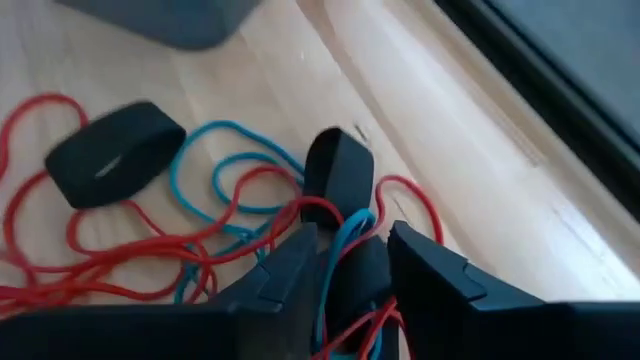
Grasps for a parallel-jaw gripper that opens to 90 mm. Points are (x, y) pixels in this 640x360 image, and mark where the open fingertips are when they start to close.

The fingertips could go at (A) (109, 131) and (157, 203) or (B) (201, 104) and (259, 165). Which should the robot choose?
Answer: A

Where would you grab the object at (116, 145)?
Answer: [[61, 232], [193, 120]]

